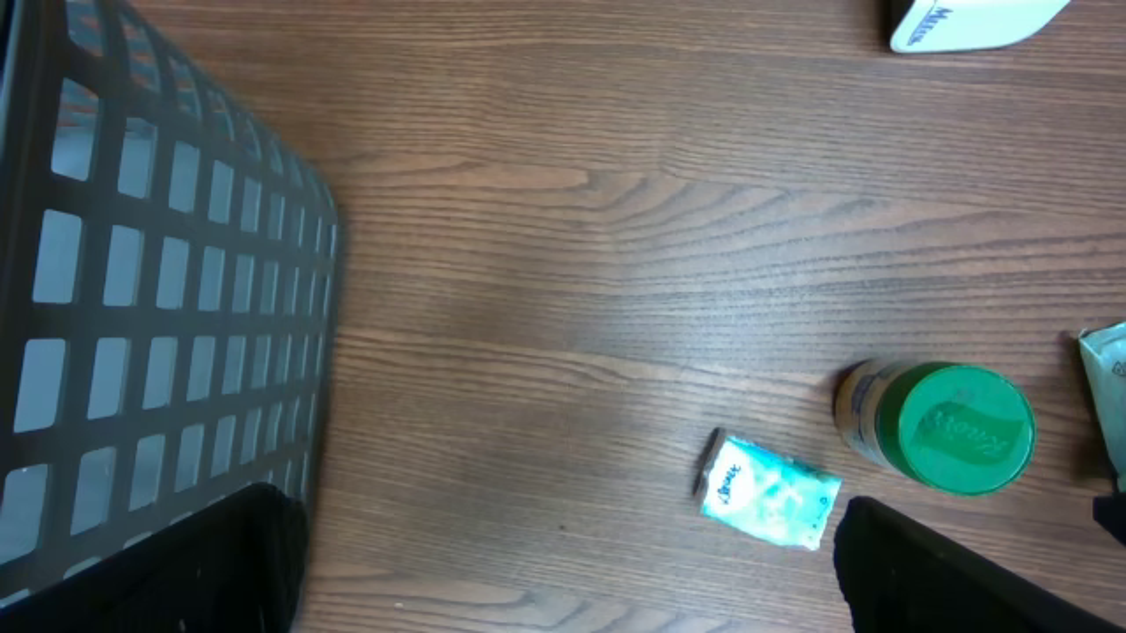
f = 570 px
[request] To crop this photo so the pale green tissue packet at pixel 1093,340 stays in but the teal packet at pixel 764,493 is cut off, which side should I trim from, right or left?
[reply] left
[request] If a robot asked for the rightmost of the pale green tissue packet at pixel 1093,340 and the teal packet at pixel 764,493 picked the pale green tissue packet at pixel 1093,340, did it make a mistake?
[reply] no
